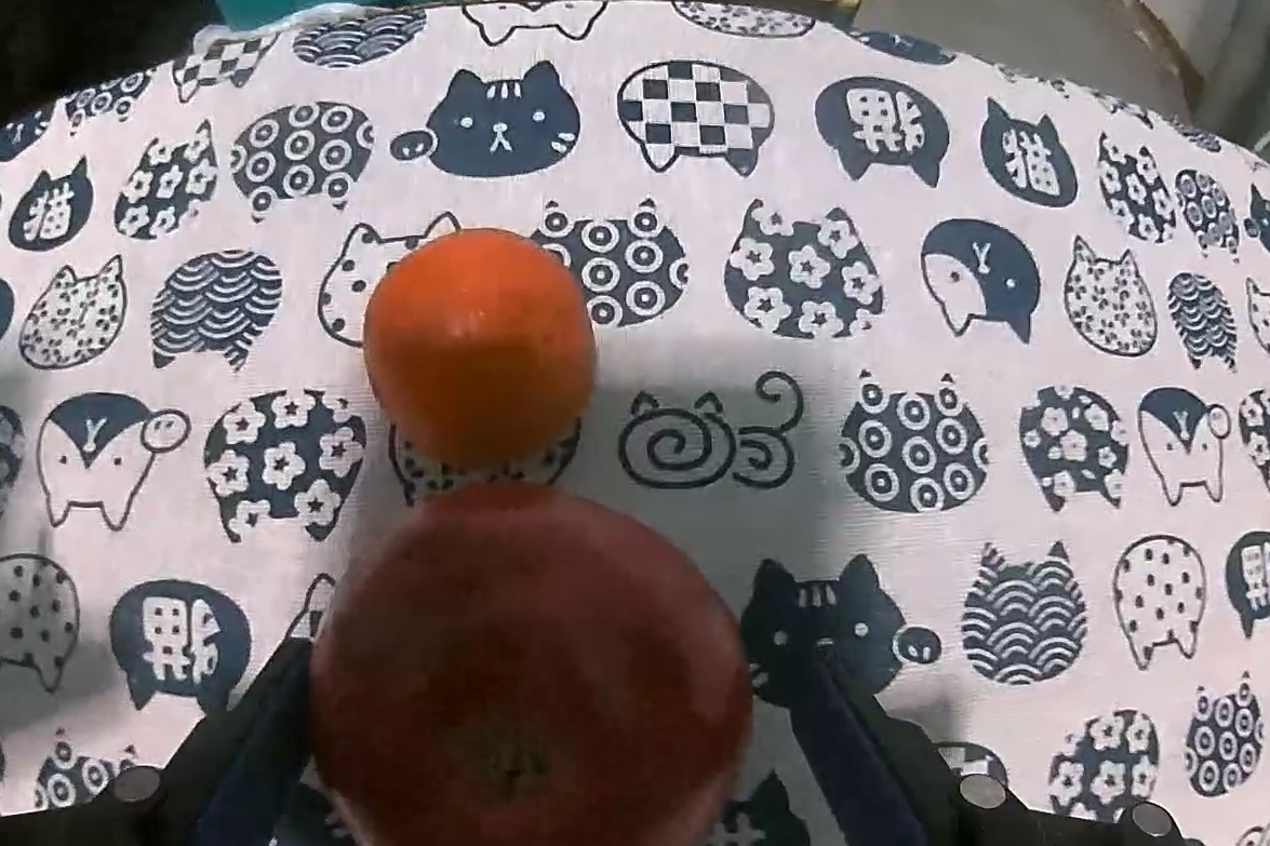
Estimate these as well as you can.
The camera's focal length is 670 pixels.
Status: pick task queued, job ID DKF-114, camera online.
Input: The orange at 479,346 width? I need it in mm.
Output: approximately 42 mm
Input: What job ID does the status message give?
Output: The job ID is DKF-114.
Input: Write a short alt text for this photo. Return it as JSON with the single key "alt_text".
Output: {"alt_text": "A robot gripper near a red apple, with an orange fruit beyond it on a white cloth with a dark blue print"}
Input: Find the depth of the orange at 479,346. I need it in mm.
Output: approximately 111 mm
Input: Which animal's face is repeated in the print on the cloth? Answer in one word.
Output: Cat
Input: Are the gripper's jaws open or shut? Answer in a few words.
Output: Open, with the jaws apart
